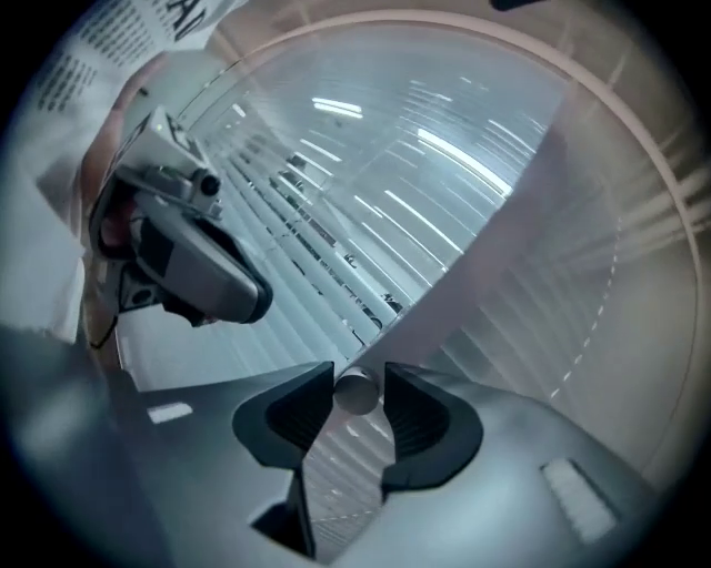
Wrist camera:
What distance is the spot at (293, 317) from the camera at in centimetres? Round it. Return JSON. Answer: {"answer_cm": 18}
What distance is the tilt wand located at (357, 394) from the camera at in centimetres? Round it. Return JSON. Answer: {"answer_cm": 10}
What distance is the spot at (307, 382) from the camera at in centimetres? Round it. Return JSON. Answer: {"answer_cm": 7}
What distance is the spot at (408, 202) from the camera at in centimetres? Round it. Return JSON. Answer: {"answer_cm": 17}
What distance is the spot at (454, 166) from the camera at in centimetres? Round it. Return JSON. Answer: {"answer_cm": 16}
